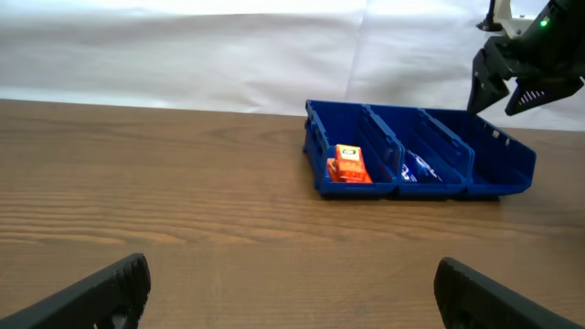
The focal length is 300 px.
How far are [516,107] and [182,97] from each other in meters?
0.554

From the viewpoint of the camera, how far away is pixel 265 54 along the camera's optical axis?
1.812 feet

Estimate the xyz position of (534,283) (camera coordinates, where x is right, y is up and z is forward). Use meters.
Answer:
(0.263, -0.125, 0.311)

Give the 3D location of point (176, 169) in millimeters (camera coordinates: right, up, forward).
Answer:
(-156, -6, 423)

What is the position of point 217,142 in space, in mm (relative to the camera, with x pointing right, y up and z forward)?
(-116, 39, 500)

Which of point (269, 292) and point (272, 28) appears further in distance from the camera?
point (272, 28)

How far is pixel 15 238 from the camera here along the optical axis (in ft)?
0.960

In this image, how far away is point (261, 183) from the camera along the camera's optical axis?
0.415 m

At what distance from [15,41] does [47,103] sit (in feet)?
0.359

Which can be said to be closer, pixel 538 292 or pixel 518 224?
pixel 538 292

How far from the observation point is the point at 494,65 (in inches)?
13.66

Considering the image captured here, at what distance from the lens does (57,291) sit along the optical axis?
252 millimetres

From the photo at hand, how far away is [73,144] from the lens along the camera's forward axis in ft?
1.469

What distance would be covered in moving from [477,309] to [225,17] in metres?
0.552

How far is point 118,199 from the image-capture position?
35.6 centimetres

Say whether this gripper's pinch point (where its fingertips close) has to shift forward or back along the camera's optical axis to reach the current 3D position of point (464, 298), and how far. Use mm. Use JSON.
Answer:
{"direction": "back", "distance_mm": 20}

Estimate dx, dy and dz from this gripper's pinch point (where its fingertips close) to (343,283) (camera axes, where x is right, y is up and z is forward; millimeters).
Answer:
(56, -80, 192)

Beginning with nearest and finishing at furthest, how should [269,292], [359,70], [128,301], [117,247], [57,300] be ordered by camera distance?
1. [57,300]
2. [128,301]
3. [269,292]
4. [117,247]
5. [359,70]

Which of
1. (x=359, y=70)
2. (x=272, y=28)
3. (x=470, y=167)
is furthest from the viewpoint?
(x=359, y=70)

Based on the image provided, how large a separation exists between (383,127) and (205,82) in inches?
13.77

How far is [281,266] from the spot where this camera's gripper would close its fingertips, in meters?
0.213

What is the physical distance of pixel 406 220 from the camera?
14.84 inches

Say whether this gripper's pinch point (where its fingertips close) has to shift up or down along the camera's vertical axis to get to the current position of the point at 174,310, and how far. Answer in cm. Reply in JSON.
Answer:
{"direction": "down", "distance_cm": 8.7}

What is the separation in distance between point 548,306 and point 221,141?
1.518 ft

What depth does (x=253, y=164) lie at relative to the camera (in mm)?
453

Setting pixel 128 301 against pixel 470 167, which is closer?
pixel 128 301

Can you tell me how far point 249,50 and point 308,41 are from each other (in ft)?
0.358
